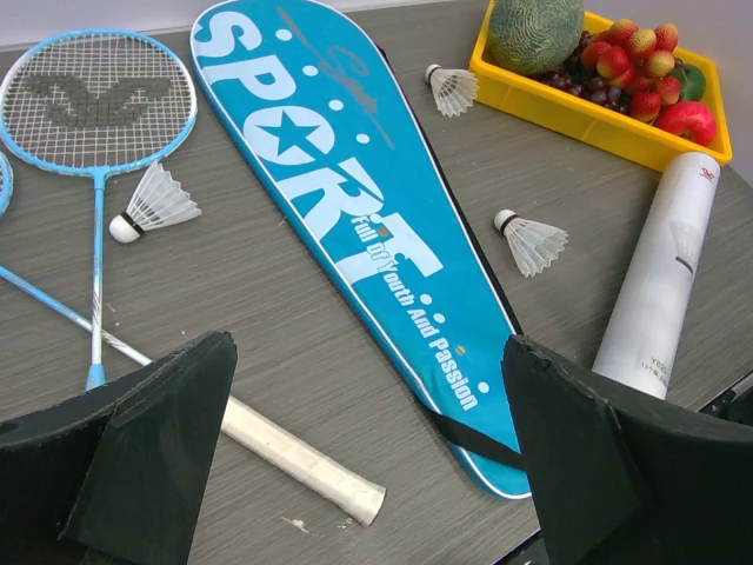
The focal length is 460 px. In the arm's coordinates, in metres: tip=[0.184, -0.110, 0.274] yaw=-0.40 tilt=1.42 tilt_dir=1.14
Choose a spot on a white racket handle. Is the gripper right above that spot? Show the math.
White racket handle: at (357, 494)
Spot straight below the gripper: (311, 468)
Gap right in the image ≈ 0.035 m
Gap up in the image ≈ -0.019 m
Image right, in the arm's axes = (cos(yaw), sin(yaw)) = (cos(-0.40), sin(-0.40)) = (0.921, -0.389)
Image up, in the arm's axes = (-sin(yaw), cos(yaw)) = (0.389, 0.921)
Move = gap right × image right + gap up × image up = 0.035 × (0.921, -0.389) + (-0.019) × (0.389, 0.921) = (0.025, -0.031) m
New position = tip + move = (0.184, -0.110) + (0.025, -0.031) = (0.209, -0.141) m
Distance to move = √(0.025² + (-0.031)²) = 0.040 m
Lined up (within 0.02 m)? 0.040 ≥ 0.02, so no
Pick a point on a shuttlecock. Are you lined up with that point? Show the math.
Shuttlecock: at (160, 205)
Spot straight below the gripper: (311, 468)
Gap right in the image ≈ -0.155 m
Gap up in the image ≈ 0.219 m
Image right, in the arm's axes = (cos(yaw), sin(yaw)) = (cos(-0.40), sin(-0.40)) = (0.921, -0.389)
Image up, in the arm's axes = (-sin(yaw), cos(yaw)) = (0.389, 0.921)
Move = gap right × image right + gap up × image up = -0.155 × (0.921, -0.389) + 0.219 × (0.389, 0.921) = (-0.058, 0.262) m
New position = tip + move = (0.184, -0.110) + (-0.058, 0.262) = (0.126, 0.152) m
Distance to move = √((-0.058)² + 0.262²) = 0.268 m
Lined up (within 0.02 m)? 0.268 ≥ 0.02, so no
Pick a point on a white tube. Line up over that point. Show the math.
White tube: at (641, 336)
Spot straight below the gripper: (311, 468)
Gap right in the image ≈ 0.298 m
Gap up in the image ≈ 0.119 m
Image right, in the arm's axes = (cos(yaw), sin(yaw)) = (cos(-0.40), sin(-0.40)) = (0.921, -0.389)
Image up, in the arm's axes = (-sin(yaw), cos(yaw)) = (0.389, 0.921)
Move = gap right × image right + gap up × image up = 0.298 × (0.921, -0.389) + 0.119 × (0.389, 0.921) = (0.321, -0.006) m
New position = tip + move = (0.184, -0.110) + (0.321, -0.006) = (0.505, -0.116) m
Distance to move = √(0.321² + (-0.006)²) = 0.321 m
Lined up to begin with (within 0.02 m)? 0.321 ≥ 0.02, so no
